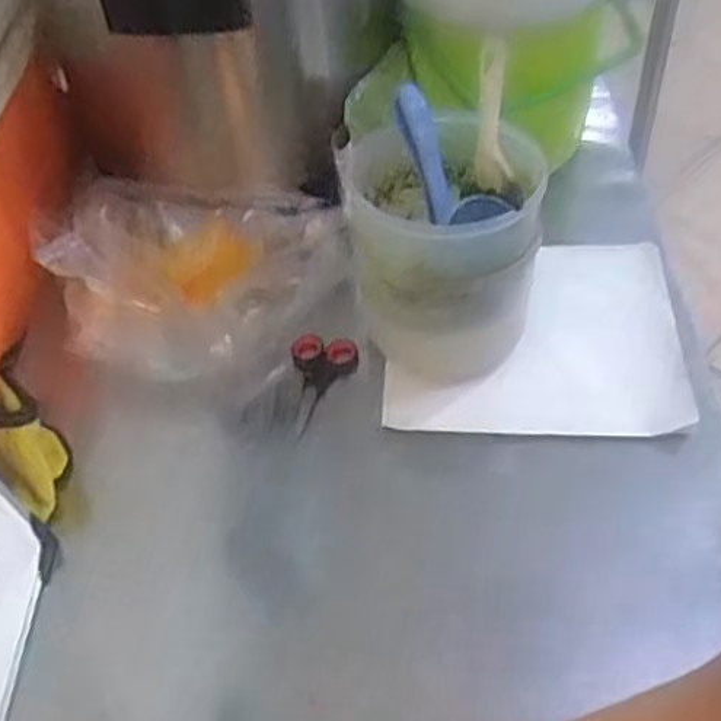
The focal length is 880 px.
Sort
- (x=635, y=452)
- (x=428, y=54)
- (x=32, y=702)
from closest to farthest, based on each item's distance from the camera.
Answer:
(x=32, y=702) < (x=635, y=452) < (x=428, y=54)

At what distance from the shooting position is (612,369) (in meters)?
0.874

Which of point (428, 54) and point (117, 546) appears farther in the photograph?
point (428, 54)

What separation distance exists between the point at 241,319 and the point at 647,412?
0.424 m

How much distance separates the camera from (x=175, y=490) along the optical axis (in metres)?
0.800

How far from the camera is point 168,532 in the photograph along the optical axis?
776 millimetres

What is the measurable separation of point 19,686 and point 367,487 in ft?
1.009

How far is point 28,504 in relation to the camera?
73.9cm

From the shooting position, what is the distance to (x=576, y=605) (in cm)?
71.0

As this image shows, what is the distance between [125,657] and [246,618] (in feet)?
0.320

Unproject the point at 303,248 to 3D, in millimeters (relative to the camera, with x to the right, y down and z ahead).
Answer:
(-55, -110, 860)

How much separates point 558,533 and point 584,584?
46 millimetres

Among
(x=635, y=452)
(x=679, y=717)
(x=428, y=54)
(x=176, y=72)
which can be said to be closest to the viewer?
(x=679, y=717)

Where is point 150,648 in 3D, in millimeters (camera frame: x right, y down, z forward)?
(-167, 230, 716)

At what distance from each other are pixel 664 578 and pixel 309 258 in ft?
1.404

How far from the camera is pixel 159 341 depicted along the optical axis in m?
0.839

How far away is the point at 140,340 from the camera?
2.748 ft

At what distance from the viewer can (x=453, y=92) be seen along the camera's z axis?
1.000 metres

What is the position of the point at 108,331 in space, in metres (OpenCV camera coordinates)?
(-0.237, -0.028, 0.837)

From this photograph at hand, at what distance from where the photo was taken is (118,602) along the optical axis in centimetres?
73.5

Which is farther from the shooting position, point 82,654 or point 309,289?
point 309,289

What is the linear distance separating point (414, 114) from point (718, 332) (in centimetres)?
163.7

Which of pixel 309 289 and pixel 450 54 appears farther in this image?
pixel 450 54
